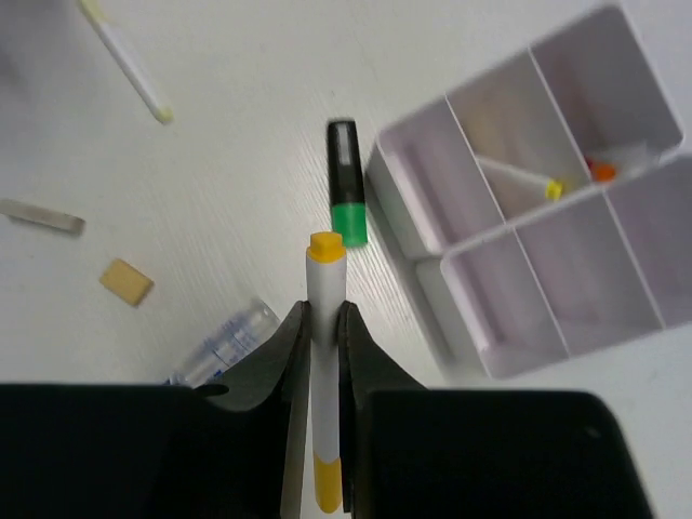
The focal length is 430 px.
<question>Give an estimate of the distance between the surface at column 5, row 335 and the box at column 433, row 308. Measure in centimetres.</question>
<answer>33.5 centimetres</answer>
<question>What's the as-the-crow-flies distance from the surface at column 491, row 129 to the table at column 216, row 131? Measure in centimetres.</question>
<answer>21.6 centimetres</answer>
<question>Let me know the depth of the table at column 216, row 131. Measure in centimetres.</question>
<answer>34.8 centimetres</answer>
